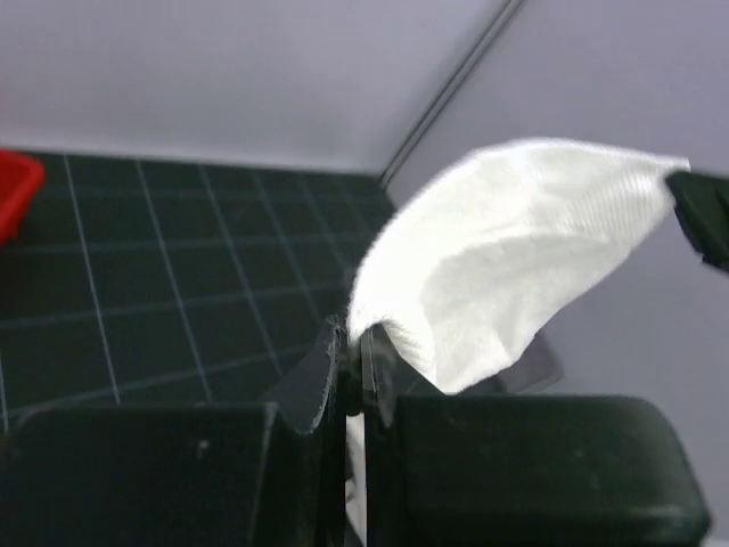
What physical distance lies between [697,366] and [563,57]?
58.4 centimetres

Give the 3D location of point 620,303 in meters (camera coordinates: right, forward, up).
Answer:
(0.456, 0.795, -0.049)

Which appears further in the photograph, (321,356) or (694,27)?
(694,27)

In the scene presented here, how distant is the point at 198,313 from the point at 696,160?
791 mm

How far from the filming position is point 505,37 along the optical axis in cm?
89.4

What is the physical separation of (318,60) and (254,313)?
0.460 metres

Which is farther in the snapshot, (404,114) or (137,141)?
(404,114)

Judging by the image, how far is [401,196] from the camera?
1107 millimetres

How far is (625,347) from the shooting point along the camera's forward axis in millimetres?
795

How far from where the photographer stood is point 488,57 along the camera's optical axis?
927 mm

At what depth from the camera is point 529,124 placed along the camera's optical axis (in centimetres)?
88.0

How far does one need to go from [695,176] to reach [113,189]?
0.737m

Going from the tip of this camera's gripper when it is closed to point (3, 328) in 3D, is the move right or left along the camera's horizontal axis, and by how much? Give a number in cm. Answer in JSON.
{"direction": "left", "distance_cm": 41.0}

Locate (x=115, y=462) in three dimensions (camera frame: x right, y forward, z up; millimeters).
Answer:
(-18, 31, -13)

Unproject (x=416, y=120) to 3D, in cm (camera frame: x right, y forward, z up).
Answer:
(11.9, 104.5, 36.5)

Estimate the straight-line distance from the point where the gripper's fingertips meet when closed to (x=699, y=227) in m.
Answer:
0.321

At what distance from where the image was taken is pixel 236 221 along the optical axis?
778 millimetres

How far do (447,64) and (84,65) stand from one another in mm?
670

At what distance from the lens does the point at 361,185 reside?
1.036m

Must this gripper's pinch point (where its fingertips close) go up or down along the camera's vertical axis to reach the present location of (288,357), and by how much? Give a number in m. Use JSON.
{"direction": "down", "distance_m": 0.103}

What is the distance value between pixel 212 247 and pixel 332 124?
38.9cm

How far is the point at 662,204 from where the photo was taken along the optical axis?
1.093 ft

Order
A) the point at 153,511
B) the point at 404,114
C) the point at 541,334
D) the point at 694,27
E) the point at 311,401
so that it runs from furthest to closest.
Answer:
the point at 404,114
the point at 541,334
the point at 694,27
the point at 311,401
the point at 153,511

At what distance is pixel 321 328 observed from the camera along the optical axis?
2.408ft

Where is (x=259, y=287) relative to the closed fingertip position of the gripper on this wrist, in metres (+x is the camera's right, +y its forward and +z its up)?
(-0.168, 0.571, -0.001)

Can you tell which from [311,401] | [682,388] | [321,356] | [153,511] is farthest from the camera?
[682,388]

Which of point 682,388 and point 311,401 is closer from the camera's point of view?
point 311,401
